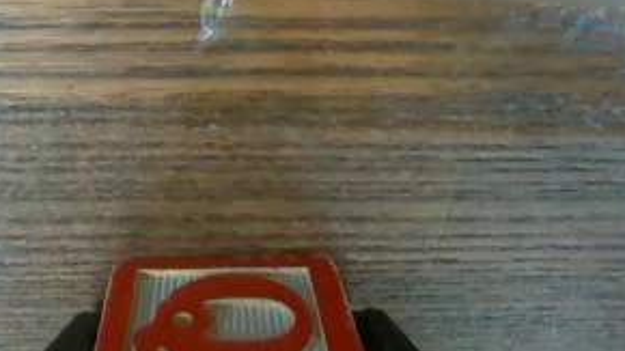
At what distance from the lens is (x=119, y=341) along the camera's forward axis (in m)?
0.08

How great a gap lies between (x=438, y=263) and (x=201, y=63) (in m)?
0.04

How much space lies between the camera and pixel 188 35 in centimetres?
8.5

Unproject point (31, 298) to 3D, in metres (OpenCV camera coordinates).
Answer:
(-0.039, 0.017, 0.096)

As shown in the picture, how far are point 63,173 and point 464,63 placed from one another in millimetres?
54

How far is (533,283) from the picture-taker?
10.8cm

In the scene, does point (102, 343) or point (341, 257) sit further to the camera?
point (341, 257)

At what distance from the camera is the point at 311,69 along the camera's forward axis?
8.9 cm

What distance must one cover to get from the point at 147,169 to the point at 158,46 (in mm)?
17

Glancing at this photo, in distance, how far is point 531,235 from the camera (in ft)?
0.34

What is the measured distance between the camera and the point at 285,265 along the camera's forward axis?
0.09 m

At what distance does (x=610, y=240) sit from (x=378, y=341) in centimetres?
4.2

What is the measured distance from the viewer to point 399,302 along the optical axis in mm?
106

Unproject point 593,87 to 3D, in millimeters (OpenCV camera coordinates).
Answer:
(37, -12, 97)

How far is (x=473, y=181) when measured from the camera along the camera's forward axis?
10.0 cm

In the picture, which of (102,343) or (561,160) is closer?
(102,343)

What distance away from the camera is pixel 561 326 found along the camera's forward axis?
0.11 metres

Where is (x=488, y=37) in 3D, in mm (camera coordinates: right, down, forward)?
(22, -18, 91)

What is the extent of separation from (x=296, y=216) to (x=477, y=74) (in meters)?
0.03

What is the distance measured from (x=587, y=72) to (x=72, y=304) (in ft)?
0.25
